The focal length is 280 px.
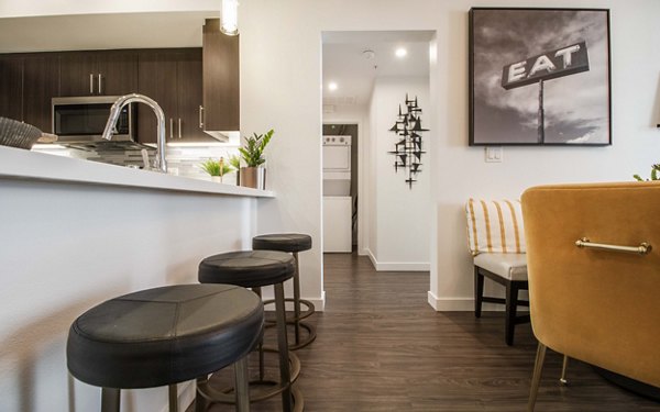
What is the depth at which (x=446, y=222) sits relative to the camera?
2180mm

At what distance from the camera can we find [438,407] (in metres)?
1.17

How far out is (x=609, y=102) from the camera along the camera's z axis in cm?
210

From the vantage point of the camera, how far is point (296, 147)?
2.24 m

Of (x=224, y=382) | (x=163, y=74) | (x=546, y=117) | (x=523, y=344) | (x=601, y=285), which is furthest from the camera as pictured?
(x=163, y=74)

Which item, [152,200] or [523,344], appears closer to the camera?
[152,200]

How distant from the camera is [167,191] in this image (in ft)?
3.36

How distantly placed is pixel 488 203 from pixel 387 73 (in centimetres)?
212

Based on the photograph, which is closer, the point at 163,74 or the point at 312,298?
the point at 312,298

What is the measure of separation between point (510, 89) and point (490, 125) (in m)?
0.30

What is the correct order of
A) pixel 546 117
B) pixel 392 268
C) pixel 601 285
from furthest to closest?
pixel 392 268 > pixel 546 117 > pixel 601 285

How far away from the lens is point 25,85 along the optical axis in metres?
2.85

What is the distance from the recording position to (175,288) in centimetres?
68

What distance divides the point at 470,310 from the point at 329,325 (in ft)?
3.59

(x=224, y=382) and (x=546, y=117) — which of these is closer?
(x=224, y=382)

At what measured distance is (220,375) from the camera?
54.7 inches

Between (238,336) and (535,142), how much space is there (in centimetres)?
245

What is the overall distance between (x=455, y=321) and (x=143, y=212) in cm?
199

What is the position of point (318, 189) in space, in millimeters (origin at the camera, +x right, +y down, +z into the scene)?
(-91, -131, 2248)

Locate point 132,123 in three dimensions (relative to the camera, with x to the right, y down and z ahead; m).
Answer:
(-1.96, -0.82, 2.82)

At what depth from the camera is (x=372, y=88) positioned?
3.87 m

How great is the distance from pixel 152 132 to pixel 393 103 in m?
2.72

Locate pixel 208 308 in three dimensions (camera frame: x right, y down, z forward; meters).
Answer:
(-0.23, 0.19, 0.53)
